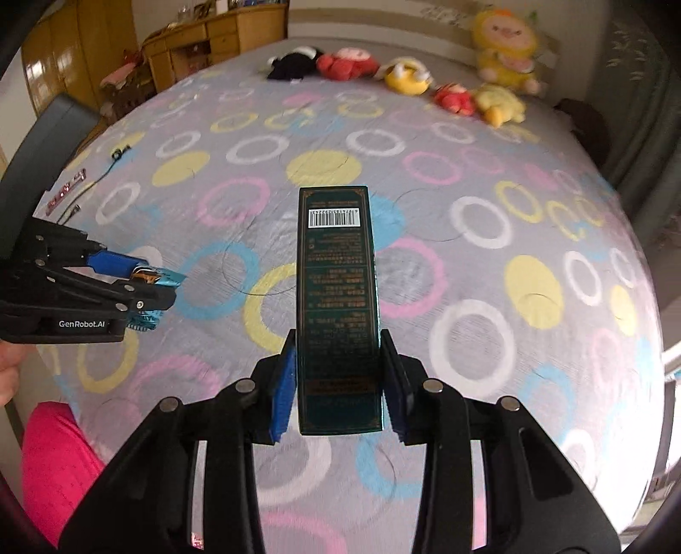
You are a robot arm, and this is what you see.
Of the point at (463, 116) and the crumpled blue packet located at (159, 277), which one is farther from the camera?
A. the point at (463, 116)
B. the crumpled blue packet located at (159, 277)
Answer: A
The long dark green carton located at (336, 290) further away than the point at (188, 103)?
A. No
B. Yes
Answer: A
What's the as-the-crow-flies distance from the long dark green carton located at (336, 290) to the crumpled blue packet located at (159, 277)?
A. 133 mm
B. 280 mm
Answer: A
Camera-wise, the point at (560, 271) or the point at (305, 257), which is closer?
A. the point at (305, 257)
B. the point at (560, 271)
Answer: A
How much depth separates the point at (380, 102) from the point at (458, 62)?
A. 1006 mm
B. 518 mm
Answer: B
